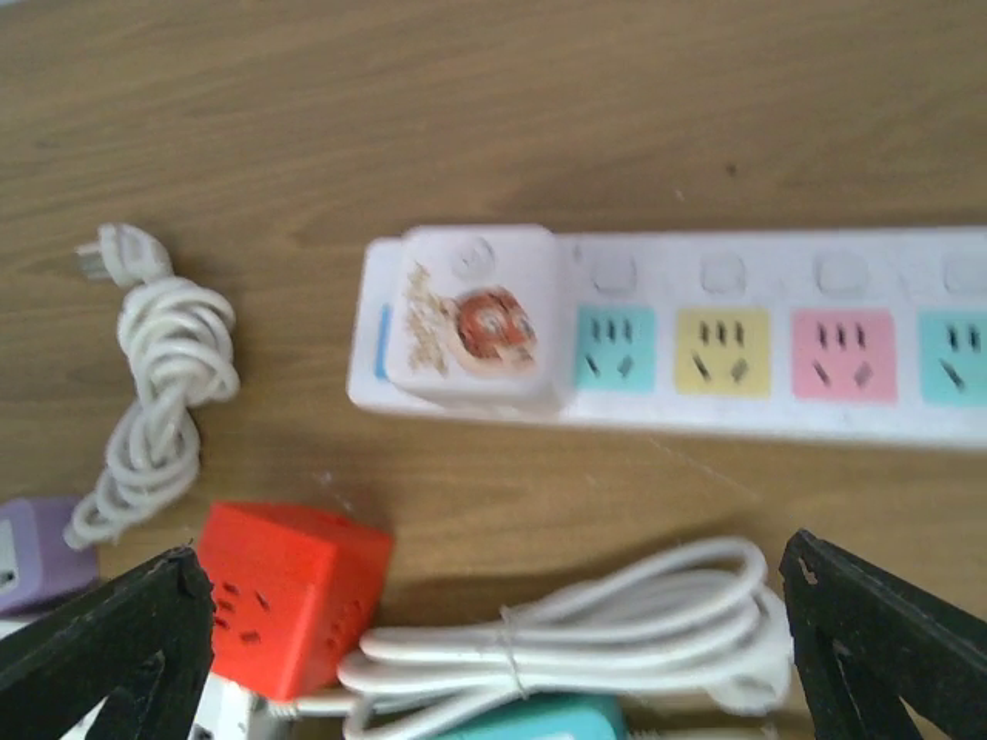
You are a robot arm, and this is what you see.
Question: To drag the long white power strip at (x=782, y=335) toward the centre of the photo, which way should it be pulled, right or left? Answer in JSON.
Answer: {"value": "left"}

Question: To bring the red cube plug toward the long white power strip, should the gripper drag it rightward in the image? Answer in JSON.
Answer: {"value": "yes"}

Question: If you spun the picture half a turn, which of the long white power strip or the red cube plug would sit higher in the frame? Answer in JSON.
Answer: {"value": "the red cube plug"}

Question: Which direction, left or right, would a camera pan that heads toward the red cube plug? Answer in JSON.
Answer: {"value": "left"}

